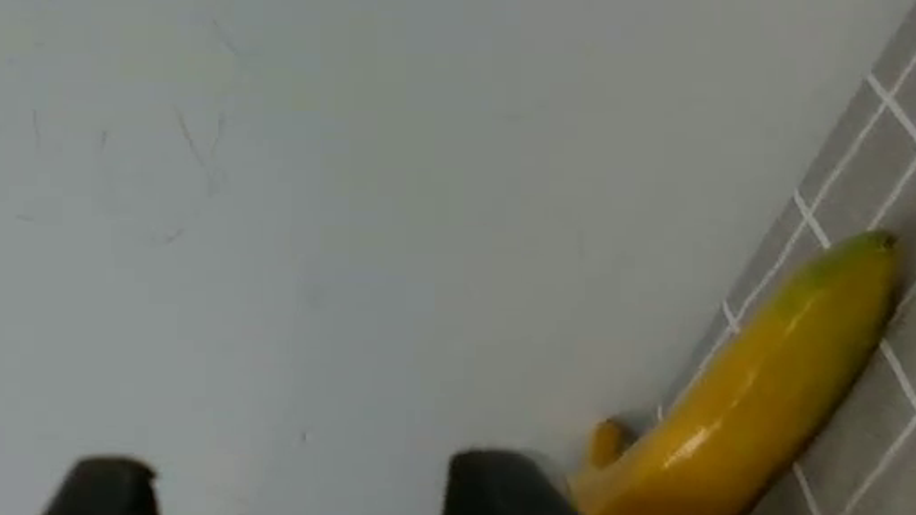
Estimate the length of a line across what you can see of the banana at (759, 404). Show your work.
True size ≈ 3.8 cm
Edge pixels: (718, 353), (799, 453)
Size in the image = √((799 − 718)² + (453 − 353)²) = 129 px
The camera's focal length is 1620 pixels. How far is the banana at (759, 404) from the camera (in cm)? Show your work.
Distance = focal length × true size ÷ size in the image = 1620 × 3.8 ÷ 129 = 47.7 cm
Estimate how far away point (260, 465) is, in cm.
65.1
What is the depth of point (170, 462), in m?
0.651
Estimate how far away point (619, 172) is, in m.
0.600
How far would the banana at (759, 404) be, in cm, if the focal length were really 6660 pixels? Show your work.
Distance = focal length × true size ÷ size in the image = 6660 × 3.8 ÷ 129 = 196.2 cm
